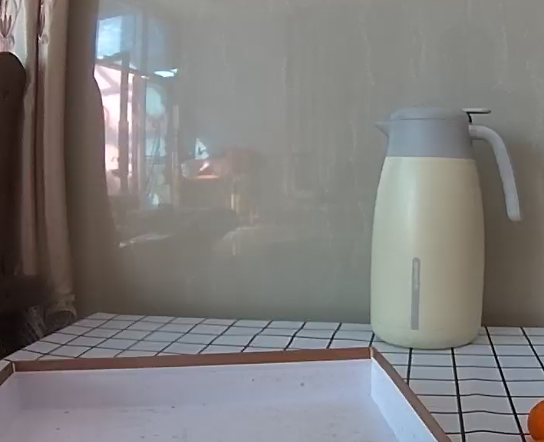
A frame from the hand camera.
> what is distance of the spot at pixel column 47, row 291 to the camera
86.5 centimetres
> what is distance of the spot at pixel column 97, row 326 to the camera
77.4 centimetres
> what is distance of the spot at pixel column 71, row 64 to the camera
89.4 centimetres
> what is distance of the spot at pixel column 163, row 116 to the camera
85.3 centimetres
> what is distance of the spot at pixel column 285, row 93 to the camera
80.0 centimetres
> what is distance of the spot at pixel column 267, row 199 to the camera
81.5 centimetres
